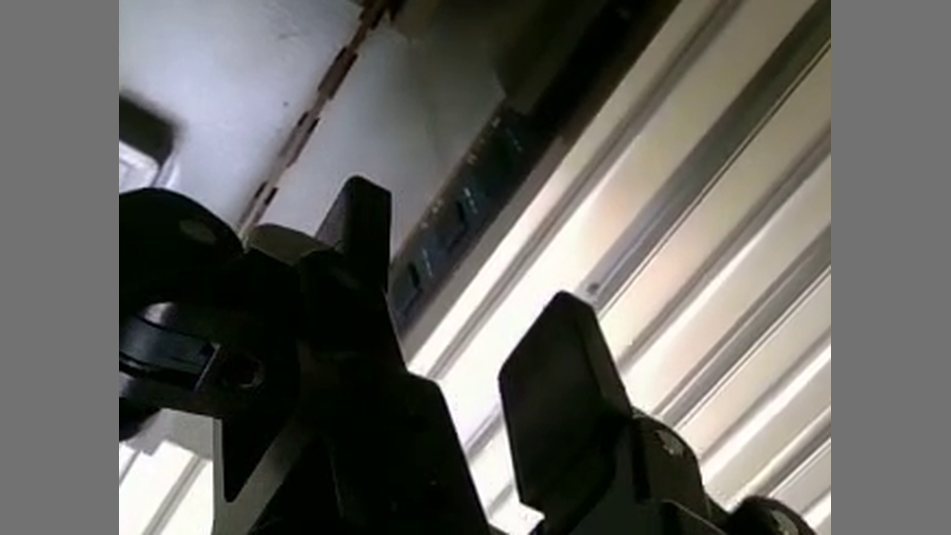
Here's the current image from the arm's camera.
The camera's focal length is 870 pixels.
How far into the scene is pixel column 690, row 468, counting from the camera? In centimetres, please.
11.8 cm
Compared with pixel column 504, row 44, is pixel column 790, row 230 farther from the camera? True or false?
True
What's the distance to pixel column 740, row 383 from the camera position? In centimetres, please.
22.8 cm
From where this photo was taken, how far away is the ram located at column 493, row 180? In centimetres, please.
17.5 cm
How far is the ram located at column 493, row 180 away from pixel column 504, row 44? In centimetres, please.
2.8 cm
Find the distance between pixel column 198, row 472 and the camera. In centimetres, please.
22.8 cm
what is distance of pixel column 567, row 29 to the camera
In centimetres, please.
15.9 cm
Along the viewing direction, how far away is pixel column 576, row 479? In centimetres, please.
12.3 cm
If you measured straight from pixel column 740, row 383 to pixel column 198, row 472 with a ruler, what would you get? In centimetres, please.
14.6 cm
